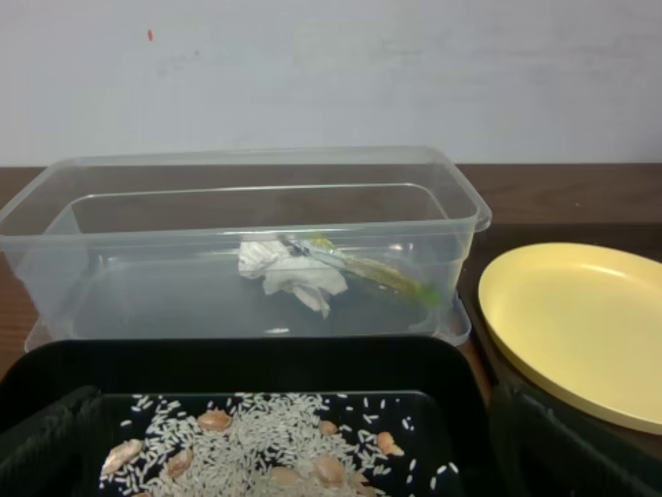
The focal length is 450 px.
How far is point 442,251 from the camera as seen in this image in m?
0.28

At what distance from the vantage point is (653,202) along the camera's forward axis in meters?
0.53

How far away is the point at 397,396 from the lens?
287 mm

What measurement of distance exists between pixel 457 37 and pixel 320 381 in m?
0.43

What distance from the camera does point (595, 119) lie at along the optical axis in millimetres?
582

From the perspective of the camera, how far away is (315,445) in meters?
0.26

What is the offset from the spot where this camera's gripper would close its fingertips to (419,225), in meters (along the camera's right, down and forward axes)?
(0.060, -0.047, 0.172)

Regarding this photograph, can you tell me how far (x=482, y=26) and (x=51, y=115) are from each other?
21.13 inches

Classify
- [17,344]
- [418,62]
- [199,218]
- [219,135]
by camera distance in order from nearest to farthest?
[17,344], [199,218], [418,62], [219,135]

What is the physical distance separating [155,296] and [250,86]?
34.5 cm

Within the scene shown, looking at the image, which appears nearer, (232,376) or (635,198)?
(232,376)

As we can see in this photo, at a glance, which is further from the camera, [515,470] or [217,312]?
[217,312]

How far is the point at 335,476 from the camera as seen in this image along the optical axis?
0.24 meters

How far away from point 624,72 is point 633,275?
11.79 inches

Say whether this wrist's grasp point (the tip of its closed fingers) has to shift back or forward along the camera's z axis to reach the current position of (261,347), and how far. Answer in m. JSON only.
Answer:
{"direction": "forward", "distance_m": 0.177}

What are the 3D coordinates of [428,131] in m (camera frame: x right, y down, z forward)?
(0.122, -0.148, 0.582)

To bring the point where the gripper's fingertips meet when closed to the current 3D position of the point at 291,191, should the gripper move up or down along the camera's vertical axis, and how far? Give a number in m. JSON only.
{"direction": "up", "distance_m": 0.083}

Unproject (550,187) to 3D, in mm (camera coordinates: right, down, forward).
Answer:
(262, -73, 555)

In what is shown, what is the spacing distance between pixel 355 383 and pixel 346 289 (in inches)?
2.35

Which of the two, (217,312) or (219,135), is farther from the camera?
(219,135)

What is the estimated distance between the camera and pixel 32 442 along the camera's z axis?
0.07 m

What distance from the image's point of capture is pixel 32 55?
1.672 ft

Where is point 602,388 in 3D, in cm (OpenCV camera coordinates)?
(17.2, 9.0, 29.8)

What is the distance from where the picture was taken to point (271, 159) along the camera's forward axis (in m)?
0.37

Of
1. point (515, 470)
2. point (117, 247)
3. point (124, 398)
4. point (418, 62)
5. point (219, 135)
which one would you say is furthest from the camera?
point (219, 135)

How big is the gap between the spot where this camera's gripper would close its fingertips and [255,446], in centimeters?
17.9

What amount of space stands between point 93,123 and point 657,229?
25.45 inches
